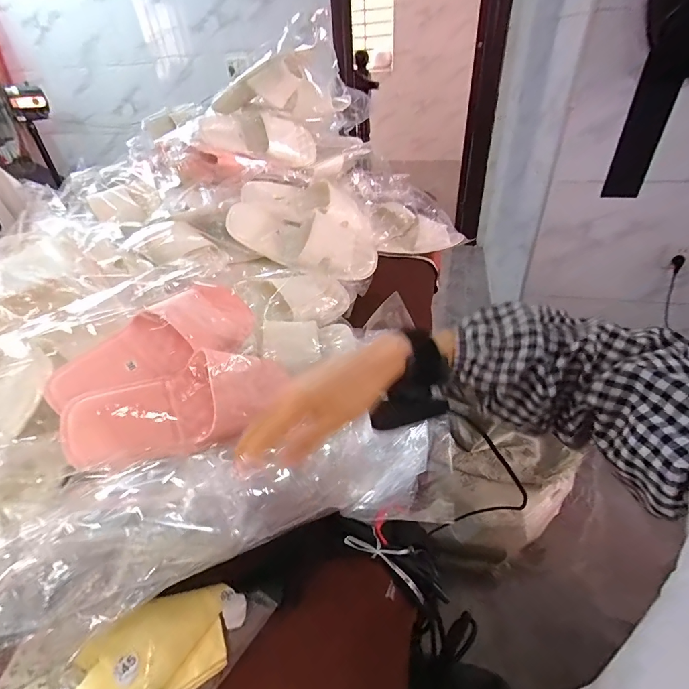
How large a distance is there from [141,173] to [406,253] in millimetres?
543

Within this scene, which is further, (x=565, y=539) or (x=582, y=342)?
(x=565, y=539)

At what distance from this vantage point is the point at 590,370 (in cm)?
29.9

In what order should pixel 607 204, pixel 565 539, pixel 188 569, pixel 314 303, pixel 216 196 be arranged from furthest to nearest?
pixel 607 204, pixel 565 539, pixel 216 196, pixel 314 303, pixel 188 569

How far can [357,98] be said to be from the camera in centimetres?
83.3

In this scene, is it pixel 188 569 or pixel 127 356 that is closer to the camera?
pixel 188 569

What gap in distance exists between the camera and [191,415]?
1.343 feet

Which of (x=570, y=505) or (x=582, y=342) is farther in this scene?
(x=570, y=505)

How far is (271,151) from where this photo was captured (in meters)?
0.743

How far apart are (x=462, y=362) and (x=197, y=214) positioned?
0.534 m

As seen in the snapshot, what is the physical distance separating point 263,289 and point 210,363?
22.4cm

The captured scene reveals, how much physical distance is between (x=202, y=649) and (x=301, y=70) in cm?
88.9

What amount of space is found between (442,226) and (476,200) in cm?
195.5

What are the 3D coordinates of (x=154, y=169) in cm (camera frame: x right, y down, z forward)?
(-37.7, -34.6, 74.8)

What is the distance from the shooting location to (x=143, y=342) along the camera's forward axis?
0.443 metres

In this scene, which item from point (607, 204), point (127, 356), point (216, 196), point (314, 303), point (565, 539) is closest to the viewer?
point (127, 356)

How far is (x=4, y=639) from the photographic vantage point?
27.2 centimetres

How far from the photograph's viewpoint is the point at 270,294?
58.9 cm

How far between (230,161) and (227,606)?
697mm

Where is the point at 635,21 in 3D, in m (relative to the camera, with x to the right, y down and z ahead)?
(0.648, -0.718, 0.839)

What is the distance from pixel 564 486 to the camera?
1042 mm

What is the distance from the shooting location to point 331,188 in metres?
0.748

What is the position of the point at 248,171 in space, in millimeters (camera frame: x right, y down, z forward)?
(-172, -309, 676)
